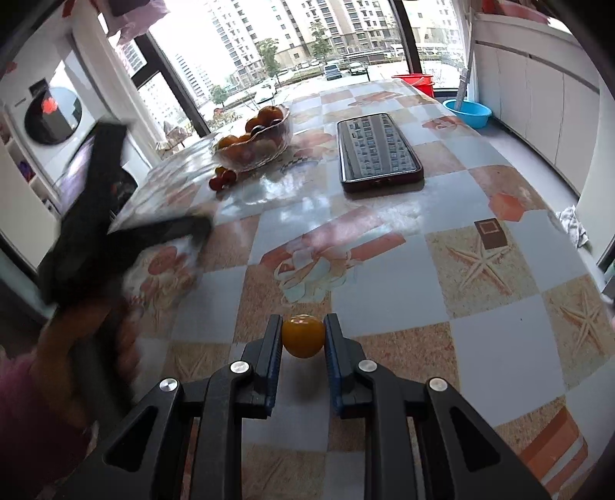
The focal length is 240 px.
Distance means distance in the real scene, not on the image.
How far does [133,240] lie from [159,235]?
1.8 centimetres

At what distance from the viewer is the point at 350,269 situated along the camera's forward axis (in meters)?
0.15

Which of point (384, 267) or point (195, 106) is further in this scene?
point (195, 106)

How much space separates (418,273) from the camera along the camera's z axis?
129 millimetres

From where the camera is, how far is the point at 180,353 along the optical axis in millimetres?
154

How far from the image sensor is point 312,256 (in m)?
0.17

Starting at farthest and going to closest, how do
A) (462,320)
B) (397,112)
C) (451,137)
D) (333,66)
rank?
(333,66) → (397,112) → (451,137) → (462,320)

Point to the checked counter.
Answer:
[480, 315]

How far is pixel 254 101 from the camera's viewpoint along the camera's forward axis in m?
2.67

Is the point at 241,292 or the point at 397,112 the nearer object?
the point at 241,292

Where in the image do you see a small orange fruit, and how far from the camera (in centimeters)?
[303, 335], 10.4 centimeters

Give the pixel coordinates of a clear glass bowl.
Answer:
(282, 132)

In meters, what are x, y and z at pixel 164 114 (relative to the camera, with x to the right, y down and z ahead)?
(-1.138, -1.229, 1.433)

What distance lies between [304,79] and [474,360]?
3727 millimetres

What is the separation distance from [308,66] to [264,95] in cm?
79.3

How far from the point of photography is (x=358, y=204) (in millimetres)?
183

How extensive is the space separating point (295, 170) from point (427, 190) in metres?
0.15

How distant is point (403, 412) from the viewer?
5.3cm

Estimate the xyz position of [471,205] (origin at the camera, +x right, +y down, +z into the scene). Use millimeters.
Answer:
(127, -43, 141)

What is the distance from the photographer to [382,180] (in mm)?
182
